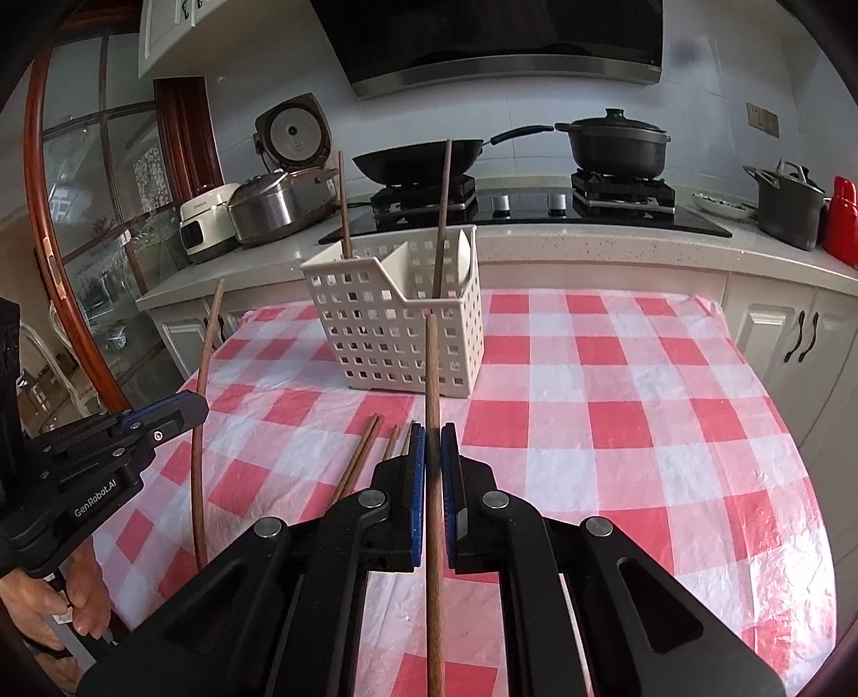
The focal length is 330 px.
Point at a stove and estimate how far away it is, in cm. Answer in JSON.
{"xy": [597, 199], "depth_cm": 56.0}
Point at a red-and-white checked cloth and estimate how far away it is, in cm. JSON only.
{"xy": [623, 407], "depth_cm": 26.9}
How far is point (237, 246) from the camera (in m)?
0.919
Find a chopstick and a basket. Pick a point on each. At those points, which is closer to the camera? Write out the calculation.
Chopstick: pixel (198, 453), depth ≈ 14.9 cm
Basket: pixel (370, 303), depth ≈ 28.2 cm
Compare the depths: 14.9 < 28.2
Closer to the camera: chopstick
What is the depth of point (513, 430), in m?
0.276
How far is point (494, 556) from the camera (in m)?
0.063
